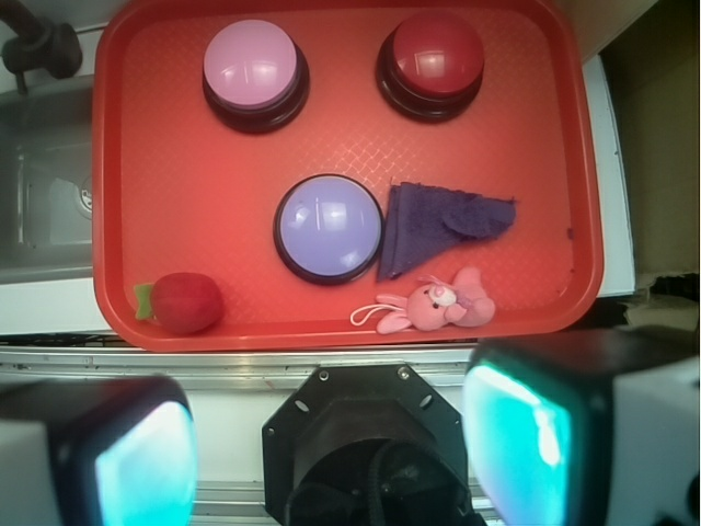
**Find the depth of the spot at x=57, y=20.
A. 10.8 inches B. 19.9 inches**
A

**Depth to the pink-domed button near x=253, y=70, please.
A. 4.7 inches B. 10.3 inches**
B

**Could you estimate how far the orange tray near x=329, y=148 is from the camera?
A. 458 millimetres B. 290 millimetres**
B

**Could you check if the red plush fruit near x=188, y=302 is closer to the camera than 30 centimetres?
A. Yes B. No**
A

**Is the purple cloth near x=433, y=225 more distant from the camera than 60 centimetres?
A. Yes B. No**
B

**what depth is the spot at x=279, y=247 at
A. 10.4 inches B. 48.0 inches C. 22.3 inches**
A

